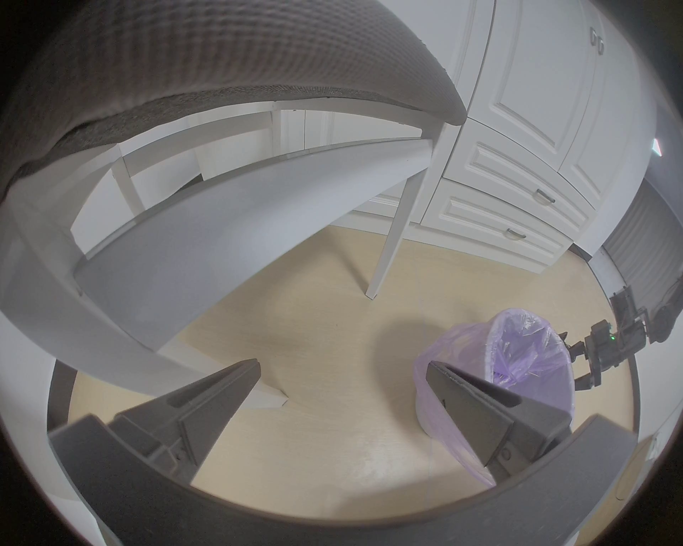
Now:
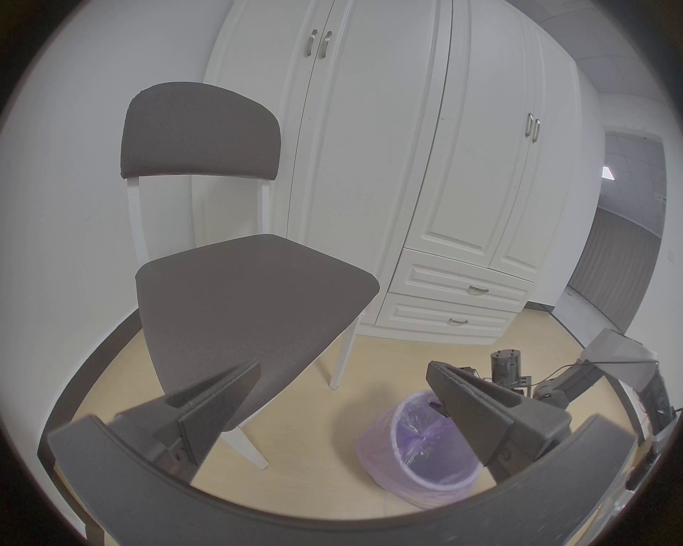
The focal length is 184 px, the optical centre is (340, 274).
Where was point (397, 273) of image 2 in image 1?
[456, 152]
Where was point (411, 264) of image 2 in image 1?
[475, 141]
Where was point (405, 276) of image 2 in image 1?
[466, 158]
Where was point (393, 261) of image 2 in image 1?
[452, 134]
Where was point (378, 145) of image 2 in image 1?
out of view
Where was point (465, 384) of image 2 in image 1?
on the gripper
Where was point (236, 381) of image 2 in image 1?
on the gripper
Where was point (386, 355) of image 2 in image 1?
[431, 263]
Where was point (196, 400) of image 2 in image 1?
on the gripper
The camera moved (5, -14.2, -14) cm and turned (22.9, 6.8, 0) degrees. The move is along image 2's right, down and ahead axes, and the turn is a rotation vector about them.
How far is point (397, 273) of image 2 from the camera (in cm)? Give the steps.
In image 1: (456, 152)
Lens distortion: too large to triangulate
Depth ≈ 66.0 cm
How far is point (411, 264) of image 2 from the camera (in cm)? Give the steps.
In image 1: (475, 141)
Lens distortion: too large to triangulate
Depth ≈ 64.0 cm
